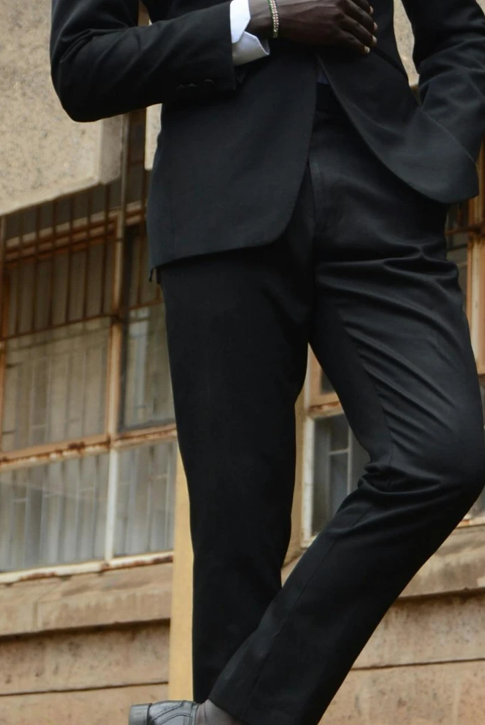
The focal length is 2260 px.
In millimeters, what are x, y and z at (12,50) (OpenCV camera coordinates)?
(-800, -1086, 7817)

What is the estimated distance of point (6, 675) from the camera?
29.1 ft

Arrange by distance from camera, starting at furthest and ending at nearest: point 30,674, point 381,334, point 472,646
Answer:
point 30,674
point 472,646
point 381,334

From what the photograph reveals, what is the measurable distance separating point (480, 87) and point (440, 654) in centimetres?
325

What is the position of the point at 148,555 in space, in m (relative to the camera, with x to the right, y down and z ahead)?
(-0.35, 0.72, 8.46)

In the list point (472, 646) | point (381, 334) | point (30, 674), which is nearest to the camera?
point (381, 334)

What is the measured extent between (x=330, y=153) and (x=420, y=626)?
3.48 metres

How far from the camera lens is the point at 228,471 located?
353 cm

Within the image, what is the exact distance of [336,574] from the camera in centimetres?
339

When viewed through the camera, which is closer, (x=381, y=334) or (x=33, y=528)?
(x=381, y=334)

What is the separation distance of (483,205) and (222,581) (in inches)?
145

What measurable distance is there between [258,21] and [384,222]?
37 centimetres

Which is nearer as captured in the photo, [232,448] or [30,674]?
[232,448]

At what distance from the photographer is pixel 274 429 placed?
356 cm

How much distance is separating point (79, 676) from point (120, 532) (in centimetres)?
57

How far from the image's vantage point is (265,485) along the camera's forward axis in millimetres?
3549

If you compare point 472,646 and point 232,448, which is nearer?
point 232,448

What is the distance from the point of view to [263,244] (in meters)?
3.46

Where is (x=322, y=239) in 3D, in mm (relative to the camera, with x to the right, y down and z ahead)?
(125, -192, 3513)

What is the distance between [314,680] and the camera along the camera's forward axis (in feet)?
11.1

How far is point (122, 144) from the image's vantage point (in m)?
7.15

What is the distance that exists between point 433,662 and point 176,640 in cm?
86

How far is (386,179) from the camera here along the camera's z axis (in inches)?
141
